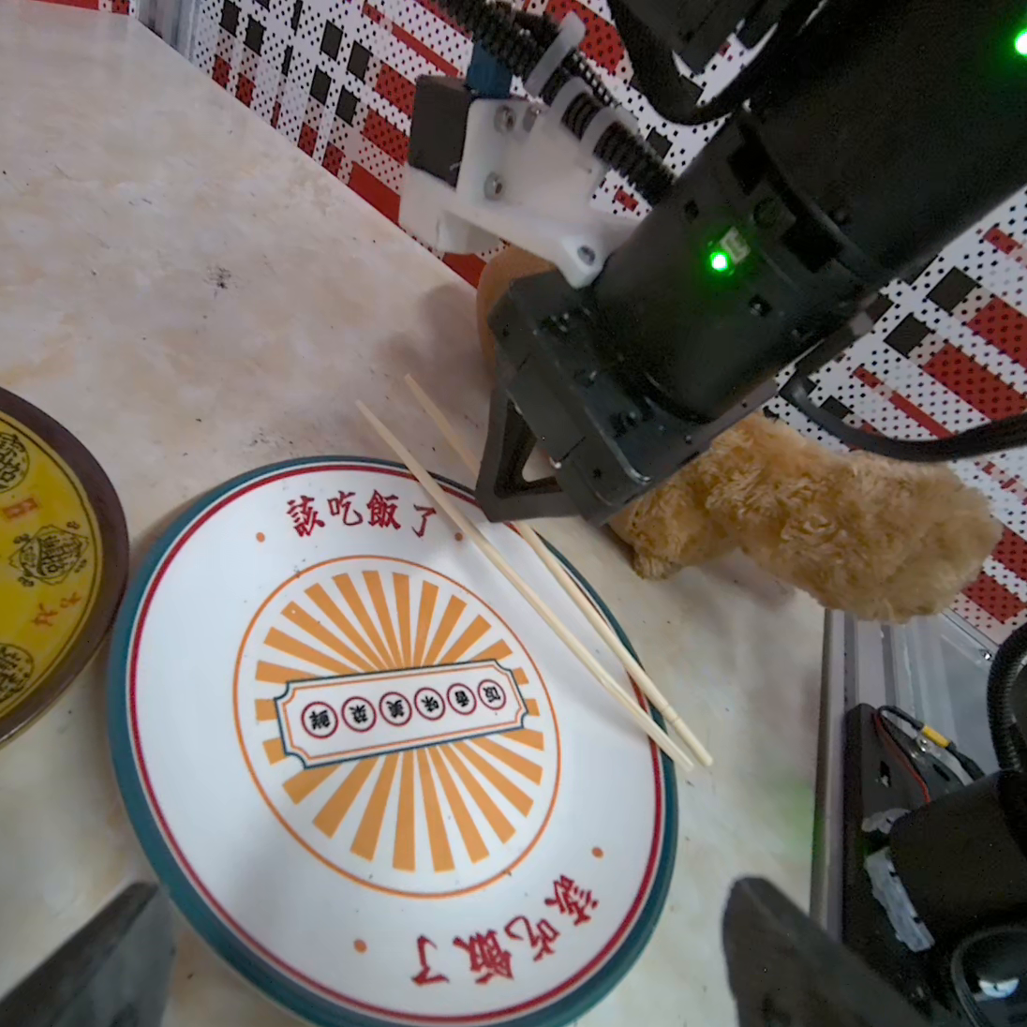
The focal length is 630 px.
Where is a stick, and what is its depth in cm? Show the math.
Location: (463, 525)
Opposite edges: (358, 408), (688, 769)
Size in pixels = √((688 − 358)² + (769 − 408)²) = 489 px
Physical size ≈ 22.1 cm
Distance from the camera = focal length × physical size / size in pixels = 630 × 22.1 / 489 = 28.5 cm
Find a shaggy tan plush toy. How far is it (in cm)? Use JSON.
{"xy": [875, 532], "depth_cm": 26.1}
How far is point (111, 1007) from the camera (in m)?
0.083
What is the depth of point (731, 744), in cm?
29.9
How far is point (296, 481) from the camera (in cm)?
25.2
